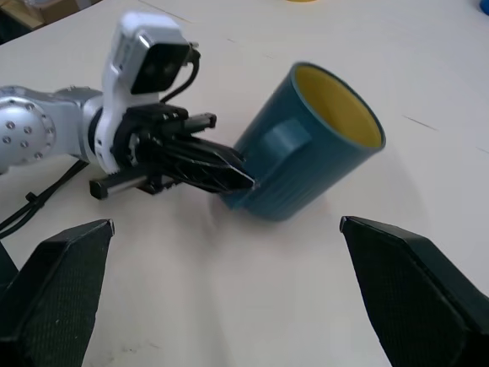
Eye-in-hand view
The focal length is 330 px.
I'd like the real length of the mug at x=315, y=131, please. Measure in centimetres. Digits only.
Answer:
11.7
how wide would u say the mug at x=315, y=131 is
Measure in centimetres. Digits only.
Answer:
7.4
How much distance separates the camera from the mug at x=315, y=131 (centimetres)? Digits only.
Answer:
20.1
